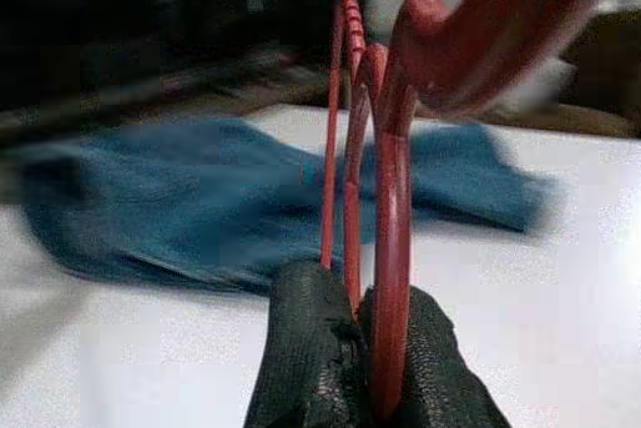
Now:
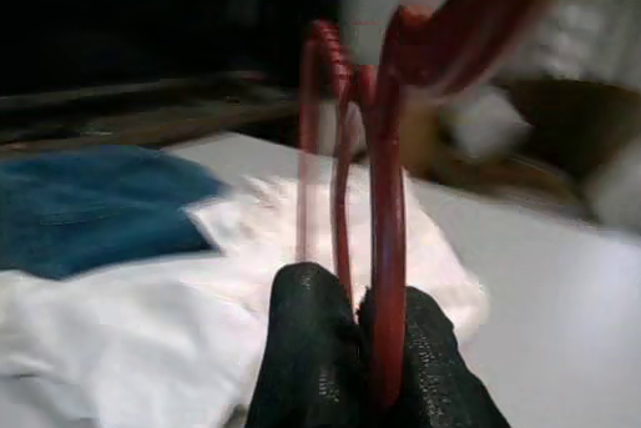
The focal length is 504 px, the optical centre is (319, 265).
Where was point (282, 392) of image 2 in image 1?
on the gripper
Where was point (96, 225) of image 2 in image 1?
[191, 198]
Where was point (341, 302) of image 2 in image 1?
on the gripper
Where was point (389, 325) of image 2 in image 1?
on the gripper
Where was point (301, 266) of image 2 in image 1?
on the gripper
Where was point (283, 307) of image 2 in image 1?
on the gripper
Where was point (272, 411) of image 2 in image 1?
on the gripper
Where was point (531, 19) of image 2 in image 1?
on the gripper
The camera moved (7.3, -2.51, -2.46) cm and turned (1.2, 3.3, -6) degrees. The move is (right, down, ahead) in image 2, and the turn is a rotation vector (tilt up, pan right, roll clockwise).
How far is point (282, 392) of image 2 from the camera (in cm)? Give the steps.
Match in image 1: it moves with the camera, so can't triangulate
Estimated depth ≈ 6.2 cm
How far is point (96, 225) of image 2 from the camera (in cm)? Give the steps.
Match in image 1: (191, 198)
Lens distortion: small
Without the rotation = (191, 198) rotated by (-1.2, -3.3, 6) degrees = (167, 193)
Disparity in x = 167 − 96 = 71 px
Pixels from centre = 167 − 319 = -152 px
Depth = (focal length × move right − pixels from centre × move ahead) ÷ disparity = (504 × 7.3 − (-152) × (-2.46)) ÷ 71 = (3679.2 − 373.92) ÷ 71 = 3305.28 ÷ 71 = 46.6 cm
